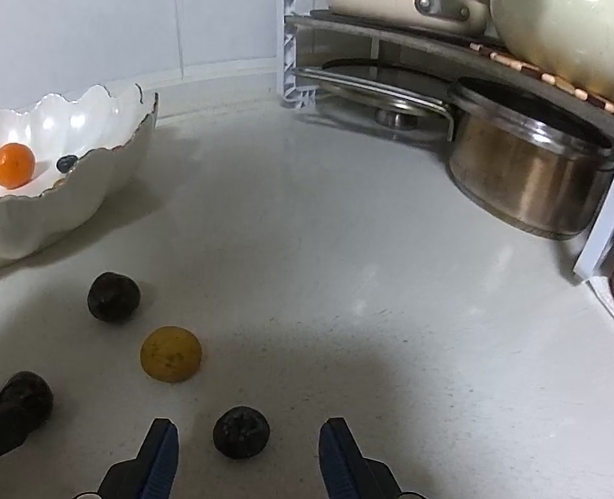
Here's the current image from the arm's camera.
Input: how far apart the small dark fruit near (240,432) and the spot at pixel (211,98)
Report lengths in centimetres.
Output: 45.0 centimeters.
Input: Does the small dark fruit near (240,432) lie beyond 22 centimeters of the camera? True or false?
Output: False.
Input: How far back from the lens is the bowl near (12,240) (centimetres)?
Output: 19.0 centimeters.
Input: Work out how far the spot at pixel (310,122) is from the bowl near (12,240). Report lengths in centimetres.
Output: 35.2 centimeters.
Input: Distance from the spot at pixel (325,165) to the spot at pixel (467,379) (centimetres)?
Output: 23.4 centimeters.
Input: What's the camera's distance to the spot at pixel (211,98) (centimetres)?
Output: 48.3 centimeters.
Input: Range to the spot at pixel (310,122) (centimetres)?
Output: 45.7 centimeters.
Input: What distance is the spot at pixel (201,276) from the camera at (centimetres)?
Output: 22.5 centimeters.
